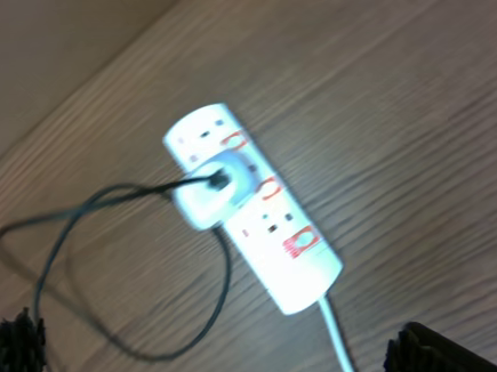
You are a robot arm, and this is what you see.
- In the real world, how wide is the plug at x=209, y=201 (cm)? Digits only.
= 5.0
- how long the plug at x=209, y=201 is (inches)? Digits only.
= 2.8
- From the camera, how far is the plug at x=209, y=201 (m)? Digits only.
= 0.316
